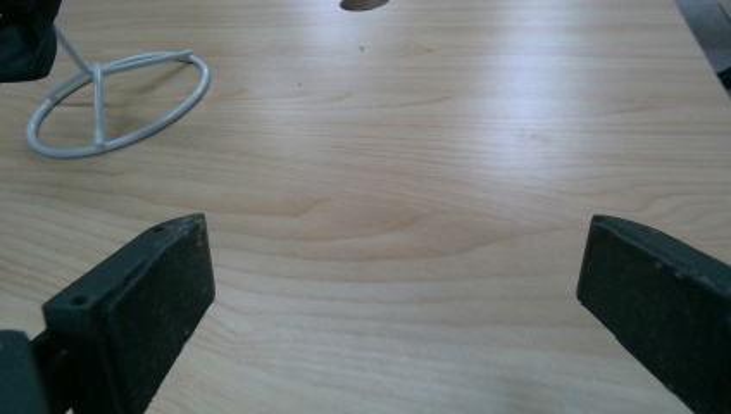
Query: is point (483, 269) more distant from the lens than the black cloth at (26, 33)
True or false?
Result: false
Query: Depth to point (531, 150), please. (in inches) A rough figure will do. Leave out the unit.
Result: 8
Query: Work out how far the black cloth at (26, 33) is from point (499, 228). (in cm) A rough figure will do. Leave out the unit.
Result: 25
